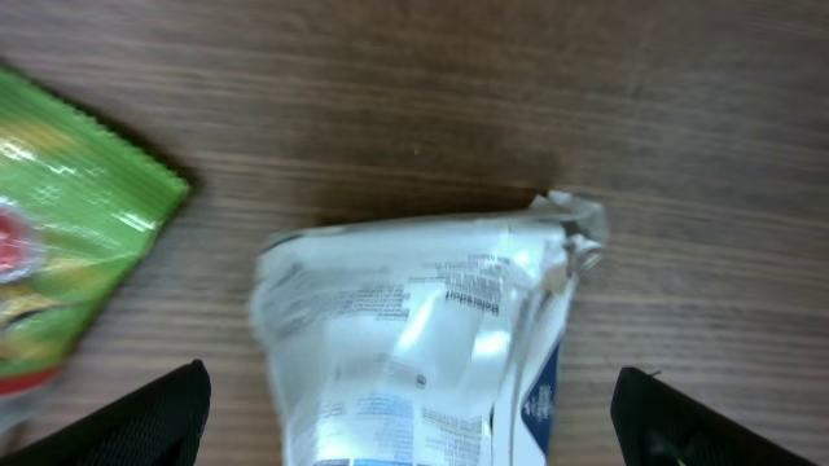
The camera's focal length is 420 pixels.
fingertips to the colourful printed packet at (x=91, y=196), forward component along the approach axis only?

0.9 inches

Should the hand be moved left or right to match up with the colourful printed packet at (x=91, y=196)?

Left

